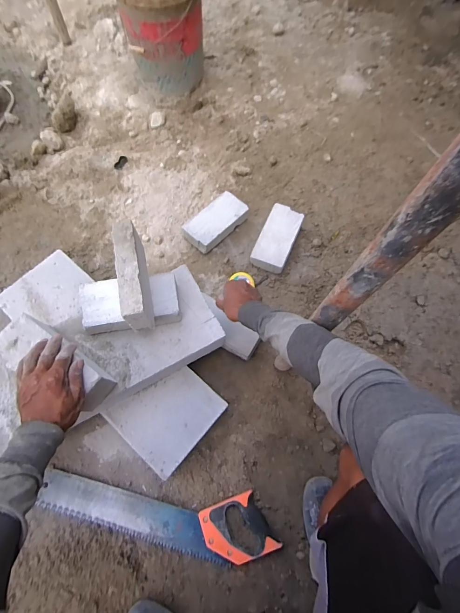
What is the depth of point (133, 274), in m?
0.565
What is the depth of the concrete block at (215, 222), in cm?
92.4
